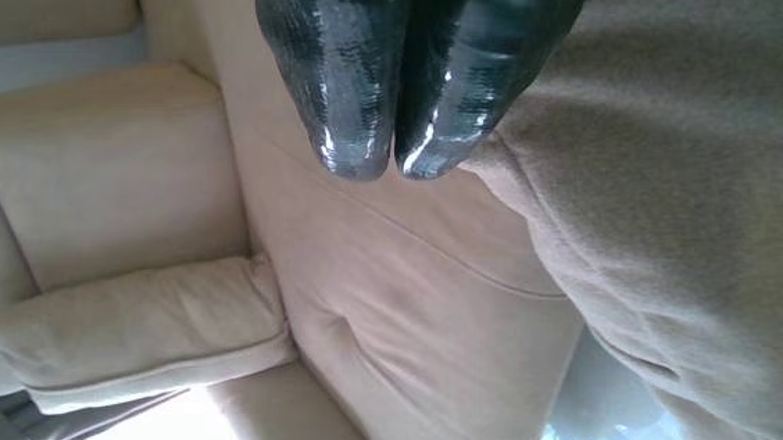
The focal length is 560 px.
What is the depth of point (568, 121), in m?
0.108
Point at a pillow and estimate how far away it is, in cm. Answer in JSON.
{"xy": [146, 332], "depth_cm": 93.3}
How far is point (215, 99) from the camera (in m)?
0.874
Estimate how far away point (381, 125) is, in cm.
7.3
